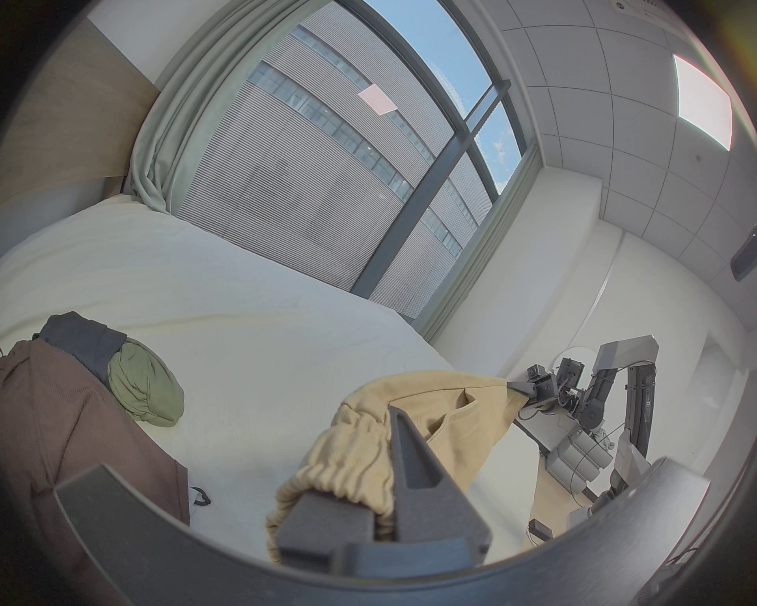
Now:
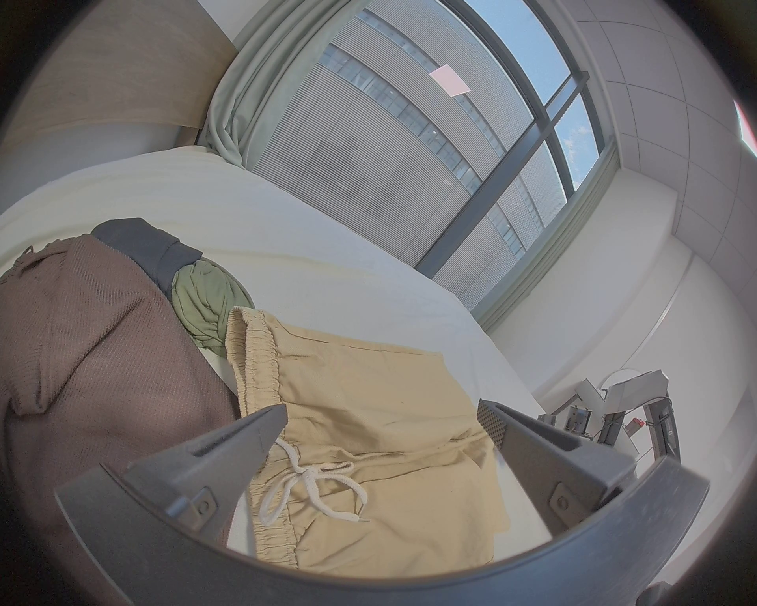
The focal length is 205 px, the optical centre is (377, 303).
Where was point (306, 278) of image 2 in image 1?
[227, 331]
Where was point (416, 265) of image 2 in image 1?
[354, 283]
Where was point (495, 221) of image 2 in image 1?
[431, 227]
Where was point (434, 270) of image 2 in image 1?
[375, 283]
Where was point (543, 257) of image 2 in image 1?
[482, 254]
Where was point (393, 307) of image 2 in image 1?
[323, 338]
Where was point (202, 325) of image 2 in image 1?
[135, 404]
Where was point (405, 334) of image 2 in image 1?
[333, 366]
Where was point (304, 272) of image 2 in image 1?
[226, 324]
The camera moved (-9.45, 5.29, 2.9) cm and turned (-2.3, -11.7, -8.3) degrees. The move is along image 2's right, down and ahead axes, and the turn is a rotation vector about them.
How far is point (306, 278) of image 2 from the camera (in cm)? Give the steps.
In image 1: (227, 331)
Lens distortion: too large to triangulate
Depth ~ 39.9 cm
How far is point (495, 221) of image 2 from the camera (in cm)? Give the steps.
In image 1: (431, 227)
Lens distortion: too large to triangulate
Depth ~ 136.1 cm
